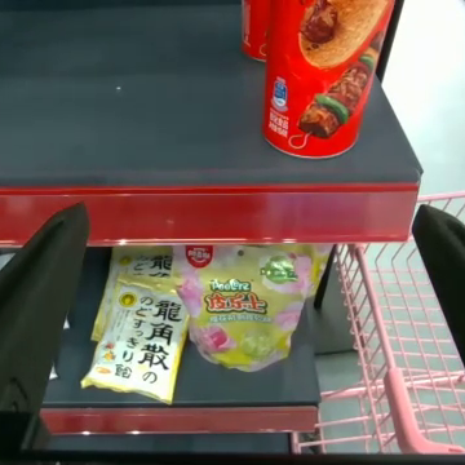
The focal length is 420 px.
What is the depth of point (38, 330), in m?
0.090
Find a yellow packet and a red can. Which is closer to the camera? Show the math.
Yellow packet: pixel (246, 283), depth ≈ 52.3 cm
Red can: pixel (326, 31), depth ≈ 22.3 cm
Comparison: 22.3 < 52.3
Answer: red can
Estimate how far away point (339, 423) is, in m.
0.931
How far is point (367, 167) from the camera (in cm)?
27.4
